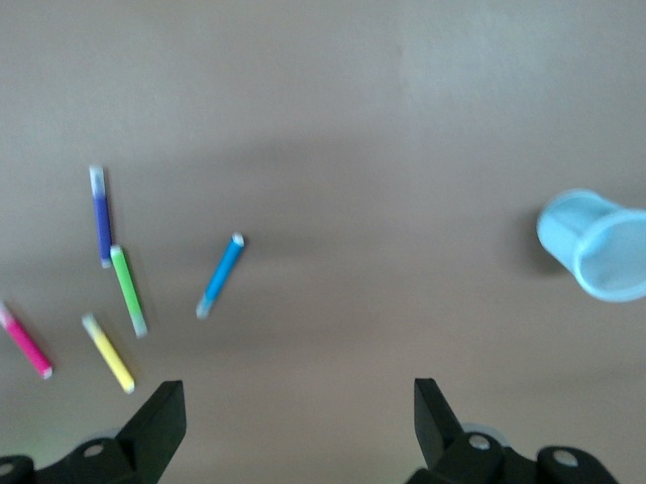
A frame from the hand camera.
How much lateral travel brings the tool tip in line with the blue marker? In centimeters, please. left: 12.6
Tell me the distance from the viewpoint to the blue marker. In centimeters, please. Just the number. 51.7
